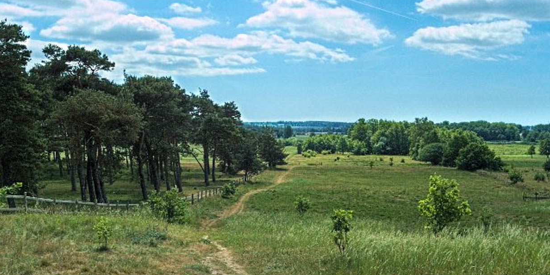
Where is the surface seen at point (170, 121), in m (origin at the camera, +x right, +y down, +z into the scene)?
(-10.81, -1.67, 47.10)

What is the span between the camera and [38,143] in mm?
31854

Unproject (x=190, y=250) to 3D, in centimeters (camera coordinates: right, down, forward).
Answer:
(-315, 416, 1673)

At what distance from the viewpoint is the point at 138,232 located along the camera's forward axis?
18738 millimetres

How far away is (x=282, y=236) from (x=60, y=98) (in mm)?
31144

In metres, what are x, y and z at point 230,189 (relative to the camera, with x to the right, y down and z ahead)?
(-5.21, 5.98, 52.47)

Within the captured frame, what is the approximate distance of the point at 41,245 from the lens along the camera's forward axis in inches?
517

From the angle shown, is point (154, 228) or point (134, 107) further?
point (134, 107)

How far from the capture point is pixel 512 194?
72.2 m

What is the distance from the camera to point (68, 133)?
3655 cm

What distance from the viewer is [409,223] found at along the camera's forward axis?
1661 inches

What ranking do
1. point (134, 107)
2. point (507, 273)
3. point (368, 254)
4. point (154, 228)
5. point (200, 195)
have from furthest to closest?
point (200, 195) → point (134, 107) → point (154, 228) → point (368, 254) → point (507, 273)

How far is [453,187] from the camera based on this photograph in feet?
69.5

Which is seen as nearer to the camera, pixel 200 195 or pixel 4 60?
pixel 4 60

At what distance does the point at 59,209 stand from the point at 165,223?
5539mm

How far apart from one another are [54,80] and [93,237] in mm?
28057

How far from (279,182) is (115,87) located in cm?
4236

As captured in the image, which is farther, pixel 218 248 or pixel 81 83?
pixel 81 83

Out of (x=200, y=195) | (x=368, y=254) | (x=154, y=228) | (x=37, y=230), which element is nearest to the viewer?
(x=368, y=254)

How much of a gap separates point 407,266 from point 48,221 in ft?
46.3

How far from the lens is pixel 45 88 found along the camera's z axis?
40460 millimetres

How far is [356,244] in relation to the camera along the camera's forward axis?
46.4 feet

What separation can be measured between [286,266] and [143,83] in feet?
118
